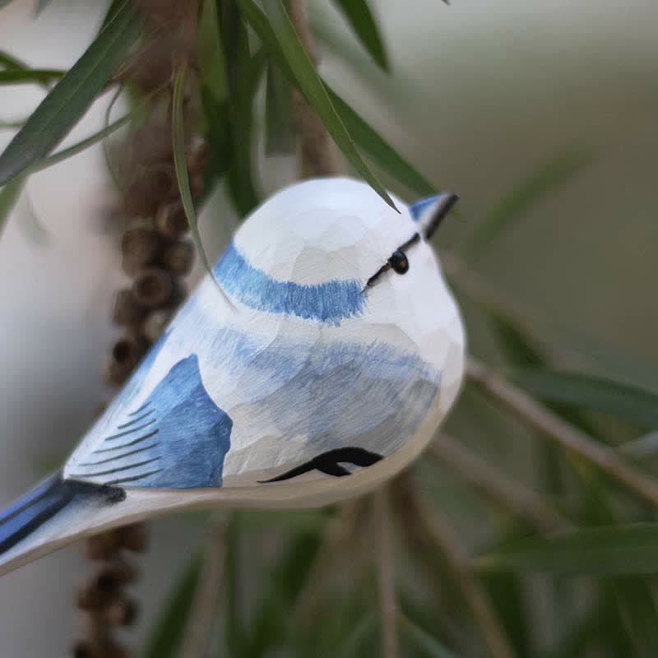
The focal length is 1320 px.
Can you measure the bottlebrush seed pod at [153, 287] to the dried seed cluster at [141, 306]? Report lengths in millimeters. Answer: 4 mm
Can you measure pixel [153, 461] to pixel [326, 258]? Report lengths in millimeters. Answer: 33 mm
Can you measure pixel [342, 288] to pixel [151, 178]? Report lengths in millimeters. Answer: 39 mm
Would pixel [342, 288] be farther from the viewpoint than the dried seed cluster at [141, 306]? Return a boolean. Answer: false
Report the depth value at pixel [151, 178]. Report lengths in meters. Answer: 0.187 m
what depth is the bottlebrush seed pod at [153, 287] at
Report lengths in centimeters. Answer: 19.0 cm
